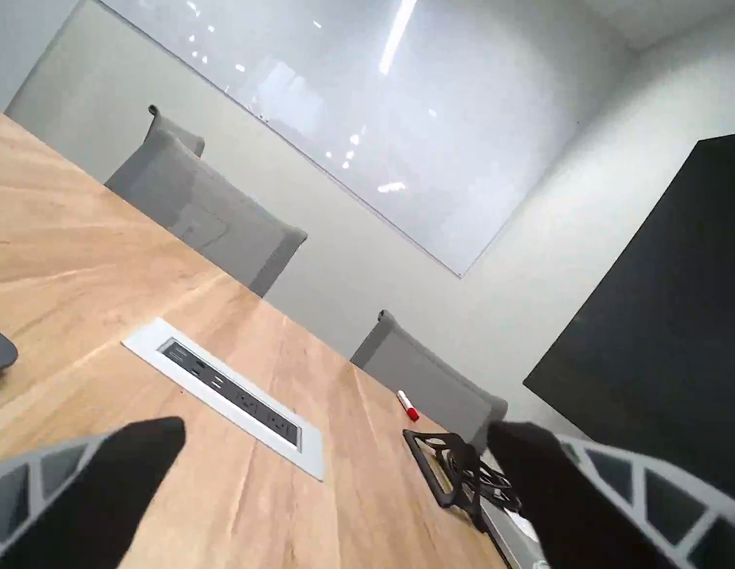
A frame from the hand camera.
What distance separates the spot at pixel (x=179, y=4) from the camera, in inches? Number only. 98.3
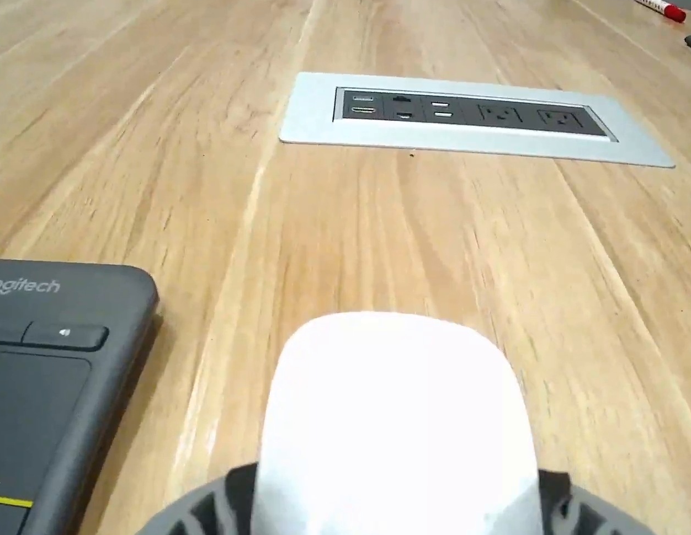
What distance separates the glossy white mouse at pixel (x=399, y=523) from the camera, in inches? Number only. 4.0
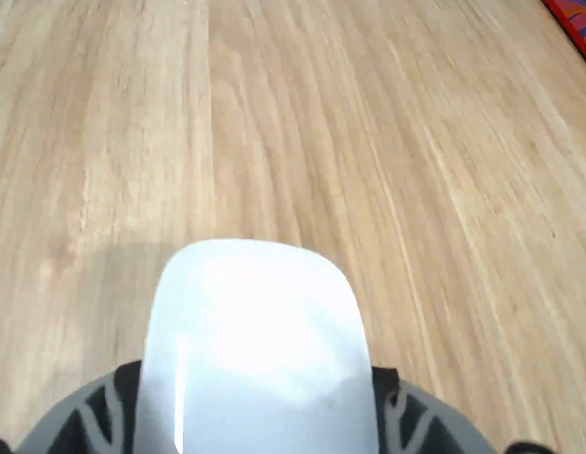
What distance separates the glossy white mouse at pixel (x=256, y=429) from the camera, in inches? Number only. 4.0
